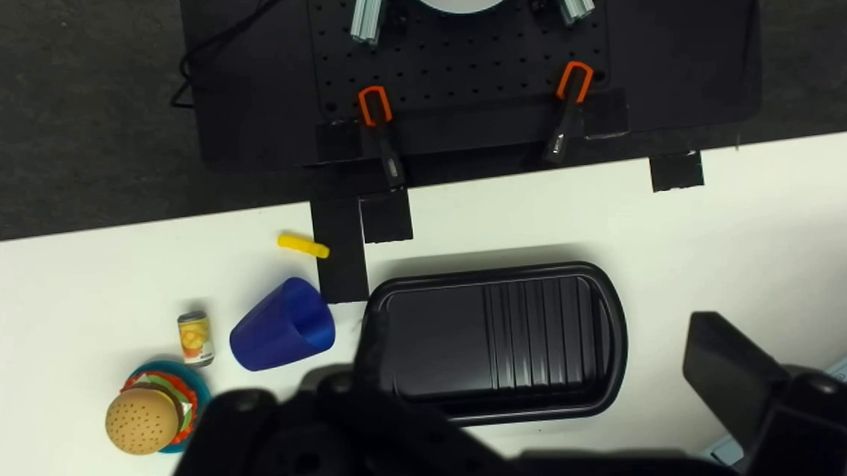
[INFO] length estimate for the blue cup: 4 inches
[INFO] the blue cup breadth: 3 inches
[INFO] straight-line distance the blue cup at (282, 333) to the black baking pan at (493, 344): 8 inches
